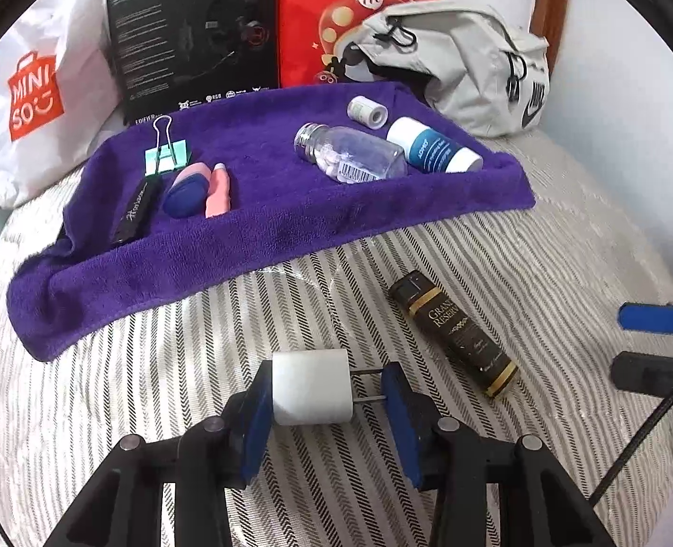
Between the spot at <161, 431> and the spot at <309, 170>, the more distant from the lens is the spot at <309, 170>.
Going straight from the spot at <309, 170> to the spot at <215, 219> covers 107mm.
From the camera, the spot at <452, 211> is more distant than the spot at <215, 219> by 60mm.
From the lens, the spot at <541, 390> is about 118mm away.
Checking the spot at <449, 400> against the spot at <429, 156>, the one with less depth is the spot at <449, 400>.
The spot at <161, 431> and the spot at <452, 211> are 216mm apart.
